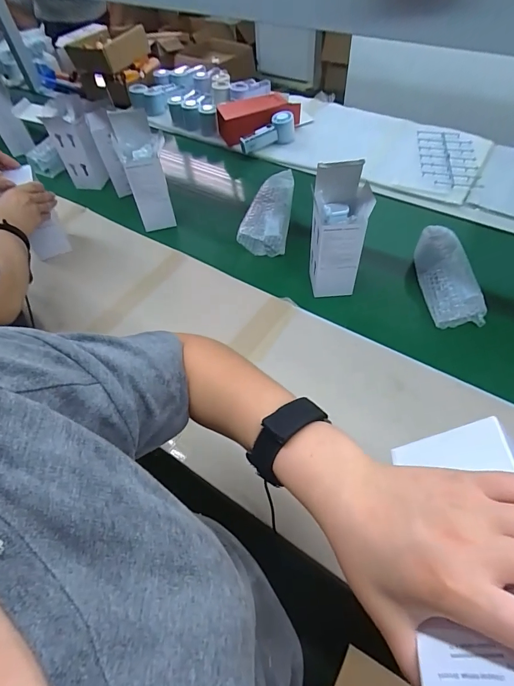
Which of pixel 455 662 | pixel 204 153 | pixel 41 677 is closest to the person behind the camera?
pixel 41 677

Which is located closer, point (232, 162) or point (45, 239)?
point (45, 239)

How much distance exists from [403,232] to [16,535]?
37.83 inches

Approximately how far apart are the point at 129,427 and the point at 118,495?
0.063m

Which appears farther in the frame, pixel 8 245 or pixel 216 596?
pixel 8 245

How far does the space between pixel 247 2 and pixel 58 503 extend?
0.564 metres

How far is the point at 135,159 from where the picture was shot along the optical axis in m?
0.741

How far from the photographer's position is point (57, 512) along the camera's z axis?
161mm

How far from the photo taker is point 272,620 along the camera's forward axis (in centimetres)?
33.8

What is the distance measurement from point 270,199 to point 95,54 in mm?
881

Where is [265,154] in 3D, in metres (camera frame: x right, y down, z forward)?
(0.023, -0.510, 1.002)

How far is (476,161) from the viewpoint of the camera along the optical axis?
91.6cm

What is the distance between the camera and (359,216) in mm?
565

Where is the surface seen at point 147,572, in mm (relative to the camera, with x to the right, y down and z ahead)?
(-51, 107, 173)

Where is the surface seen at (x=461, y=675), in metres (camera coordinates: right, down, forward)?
(0.088, 0.144, 0.160)

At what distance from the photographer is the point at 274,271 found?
0.806 meters

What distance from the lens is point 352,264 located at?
646 mm

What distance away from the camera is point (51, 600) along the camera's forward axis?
14.8 cm

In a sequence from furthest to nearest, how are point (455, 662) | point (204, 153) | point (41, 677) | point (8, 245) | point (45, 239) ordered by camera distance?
point (204, 153), point (45, 239), point (8, 245), point (455, 662), point (41, 677)

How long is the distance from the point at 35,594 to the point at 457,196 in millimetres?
983

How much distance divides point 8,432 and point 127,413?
0.258ft

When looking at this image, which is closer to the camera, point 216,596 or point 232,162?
point 216,596

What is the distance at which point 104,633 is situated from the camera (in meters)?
0.152
